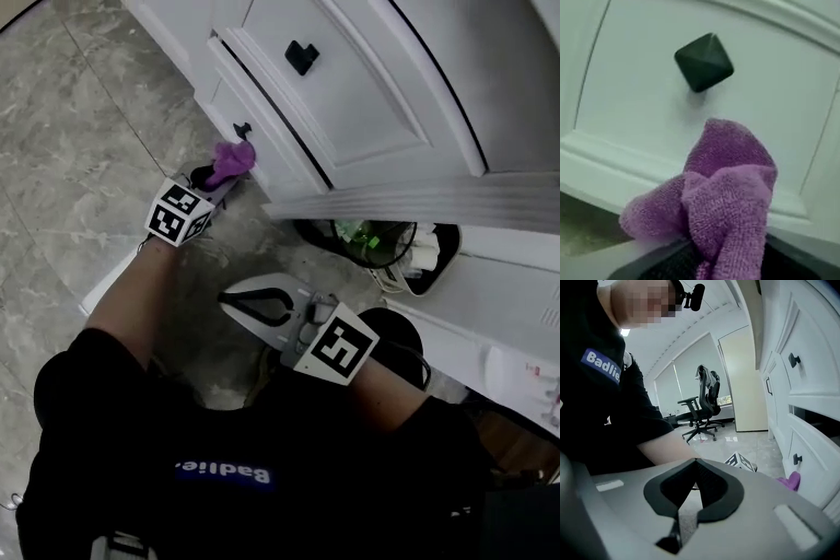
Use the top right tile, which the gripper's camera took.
The black faceted knob located at x=701, y=61: how wide in mm? Digits only.
Answer: 30
Camera-to-black faceted knob located at x=701, y=61 range in mm? Digits only.
Answer: 108
